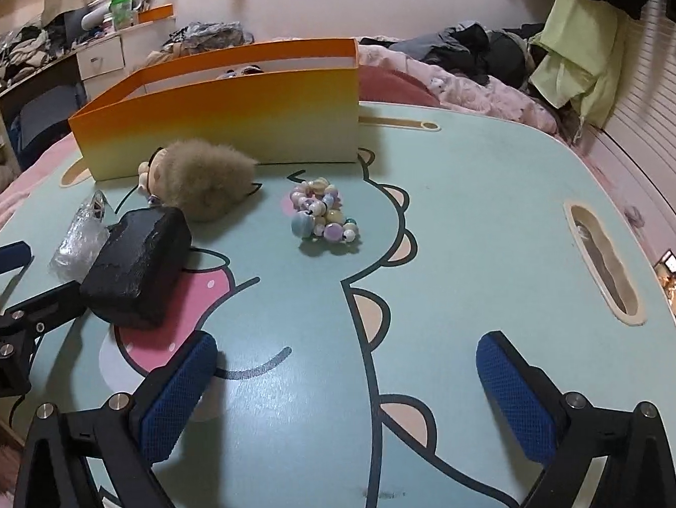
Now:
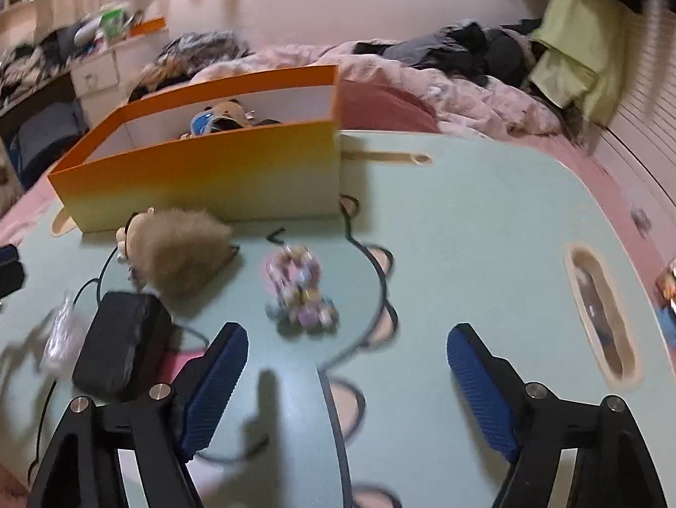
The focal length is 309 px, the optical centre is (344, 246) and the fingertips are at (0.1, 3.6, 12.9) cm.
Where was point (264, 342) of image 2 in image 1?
[286, 260]
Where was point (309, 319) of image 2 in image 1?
[333, 234]
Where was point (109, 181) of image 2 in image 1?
[133, 124]
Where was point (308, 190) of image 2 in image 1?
[331, 134]
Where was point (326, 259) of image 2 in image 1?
[346, 193]
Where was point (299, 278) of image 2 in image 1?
[323, 201]
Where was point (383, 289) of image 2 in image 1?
[401, 219]
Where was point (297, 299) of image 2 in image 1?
[322, 216]
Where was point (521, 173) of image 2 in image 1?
[521, 146]
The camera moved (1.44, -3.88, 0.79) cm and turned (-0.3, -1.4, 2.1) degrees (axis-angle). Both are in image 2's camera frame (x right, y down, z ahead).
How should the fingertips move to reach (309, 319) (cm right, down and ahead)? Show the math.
Same point in image 1: (333, 234)
Lens distortion: small
With the camera's turn undone = (333, 234) rotated by (0.3, 1.4, -2.1) degrees = (340, 233)
Disparity in y = 233 − 319 = -86 px
Pixels from centre = 233 − 246 = -13 px
Depth = (focal length × move down − pixels from centre × move ahead) ÷ disparity = (309 × (-3.88) − (-13) × 0.79) ÷ (-86) = (-1198.92 − (-10.27)) ÷ (-86) = -1188.65 ÷ (-86) = 13.8 cm
Right of the camera = (x − centre x) × depth ÷ focal length = (309 − 344) × 13.8 ÷ 309 = -1.6 cm
Down from the camera = (y − centre y) × depth ÷ focal length = (319 − 246) × 13.8 ÷ 309 = 3.3 cm
Offset = (right, down, depth) − fingertips = (-1.6, 3.3, 13.8) − (0.1, 3.6, 12.9) = (-1.7, -0.3, 0.9) cm
Is that point where the fingertips would close? maybe
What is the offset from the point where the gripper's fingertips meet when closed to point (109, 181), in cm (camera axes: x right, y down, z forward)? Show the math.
Same point in image 1: (133, 124)
Lens distortion: too large to triangulate
Depth ≈ 16.4 cm
Right of the camera ≈ -16.2 cm
Down from the camera ≈ -4.4 cm
Offset = (right, down, depth) − fingertips = (-16.2, -4.4, 16.4) − (0.1, 3.6, 12.9) = (-16.3, -8.0, 3.5) cm
Is that point where the fingertips would close? no
